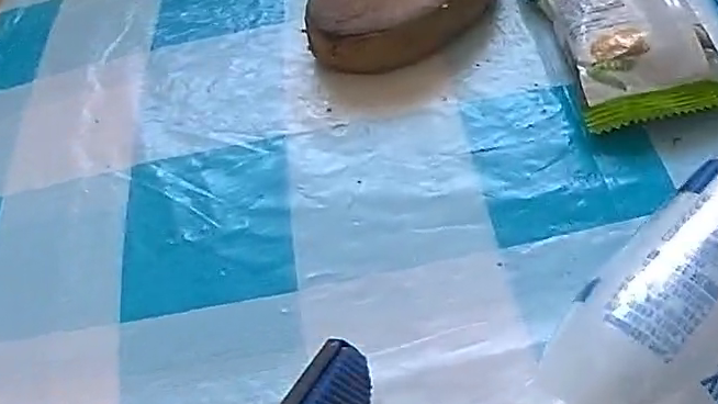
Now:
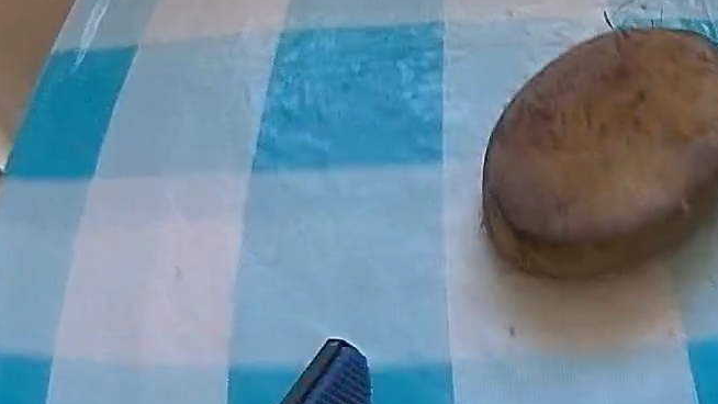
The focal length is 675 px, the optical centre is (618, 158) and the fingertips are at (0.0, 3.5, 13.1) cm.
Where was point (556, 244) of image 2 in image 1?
[351, 36]
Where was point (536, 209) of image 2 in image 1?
[339, 19]
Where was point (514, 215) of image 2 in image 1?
[323, 25]
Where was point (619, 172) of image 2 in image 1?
out of view
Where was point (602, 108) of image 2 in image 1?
out of view
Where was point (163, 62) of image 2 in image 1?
[84, 1]
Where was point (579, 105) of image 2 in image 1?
out of view
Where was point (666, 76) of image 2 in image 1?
out of view
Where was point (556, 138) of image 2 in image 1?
out of view
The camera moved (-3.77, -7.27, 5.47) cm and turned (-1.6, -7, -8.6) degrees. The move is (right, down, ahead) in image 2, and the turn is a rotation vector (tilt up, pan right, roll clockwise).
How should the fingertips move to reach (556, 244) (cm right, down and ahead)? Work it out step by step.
In image 1: (351, 36)
Lens distortion: noticeable, but triangulation still works here
Without the rotation = (351, 36) rotated by (1.6, 7, 8.6) degrees = (462, -10)
Shift in y = -10 - 244 = -254 px
Pixels from centre = -10 - 158 = -168 px
Depth = (focal length × move down - pixels from centre × move ahead) / shift = (675 × (-7.27) - (-168) × 5.47) / (-254) = (-4907.25 - (-918.96)) / (-254) = -3988.29 / (-254) = 15.7 cm
Right of the camera = (x - centre x) × depth / focal length = (556 - 618) × 15.7 / 675 = -1.4 cm
Down from the camera = (y - centre y) × depth / focal length = (244 - 158) × 15.7 / 675 = 2.0 cm
Offset = (right, down, depth) - fingertips = (-1.4, 2.0, 15.7) - (0.0, 3.5, 13.1) = (-1.4, -1.5, 2.6) cm
Between the fingers? no
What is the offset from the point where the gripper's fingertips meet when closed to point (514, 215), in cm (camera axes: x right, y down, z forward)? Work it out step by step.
In image 1: (323, 25)
Lens distortion: too large to triangulate
Estimated depth ≈ 15.1 cm
Right of the camera = (x - centre x) × depth / focal length = (514 - 618) × 15.1 / 675 = -2.3 cm
Down from the camera = (y - centre y) × depth / focal length = (215 - 158) × 15.1 / 675 = 1.3 cm
Offset = (right, down, depth) - fingertips = (-2.3, 1.3, 15.1) - (0.0, 3.5, 13.1) = (-2.3, -2.2, 2.0) cm
Between the fingers? no
